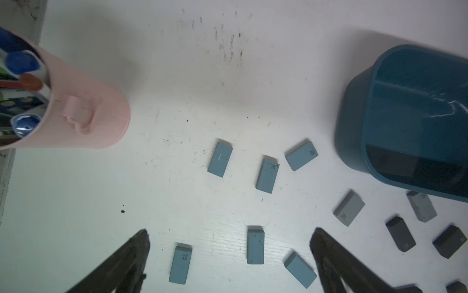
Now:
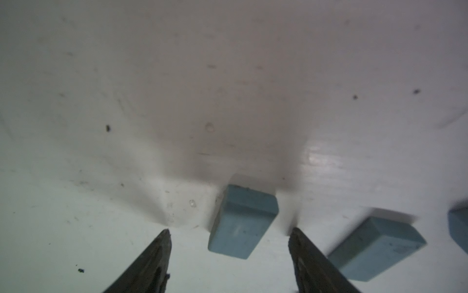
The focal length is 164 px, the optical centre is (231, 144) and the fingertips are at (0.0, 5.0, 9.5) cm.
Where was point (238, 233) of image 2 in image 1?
[220, 158]
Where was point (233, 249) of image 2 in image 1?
[217, 169]
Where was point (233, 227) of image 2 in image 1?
[218, 156]
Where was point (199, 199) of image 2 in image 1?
[207, 150]
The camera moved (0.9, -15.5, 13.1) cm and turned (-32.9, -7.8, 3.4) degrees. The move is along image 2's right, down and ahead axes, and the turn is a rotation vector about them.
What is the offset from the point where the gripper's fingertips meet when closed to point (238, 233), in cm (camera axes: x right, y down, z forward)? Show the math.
In image 1: (220, 158)
Lens distortion: small
With the camera's turn undone = (220, 158) rotated by (32.9, 7.8, -3.4) degrees = (241, 57)
Parallax in y = 57 - 233 = -176 px
Pixels from centre = 57 - 144 = -87 px
Depth = (focal length · move down - pixels from centre · move ahead) / parallax = (164 · (-15.5) - (-87) · 13.1) / (-176) = (-2542 - (-1139.7)) / (-176) = -1402.3 / (-176) = 8.0 cm
Right of the camera ≈ 0.3 cm
Down from the camera ≈ 4.1 cm
From the fingertips = (right, down, depth) - fingertips = (0.3, 4.1, 8.0) - (0.0, 5.0, 9.5) = (0.3, -0.9, -1.5) cm
Between the fingers? maybe
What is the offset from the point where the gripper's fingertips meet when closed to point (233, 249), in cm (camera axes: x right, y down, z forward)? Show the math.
In image 1: (217, 169)
Lens distortion: small
With the camera's turn undone = (217, 169) rotated by (32.9, 7.8, -3.4) degrees = (238, 70)
Parallax in y = 70 - 249 = -179 px
Pixels from centre = 70 - 144 = -74 px
Depth = (focal length · move down - pixels from centre · move ahead) / parallax = (164 · (-15.5) - (-74) · 13.1) / (-179) = (-2542 - (-969.4)) / (-179) = -1572.6 / (-179) = 8.8 cm
Right of the camera ≈ 0.1 cm
Down from the camera ≈ 5.3 cm
From the fingertips = (right, down, depth) - fingertips = (0.1, 5.3, 8.8) - (0.0, 5.0, 9.5) = (0.1, 0.3, -0.7) cm
Between the fingers? yes
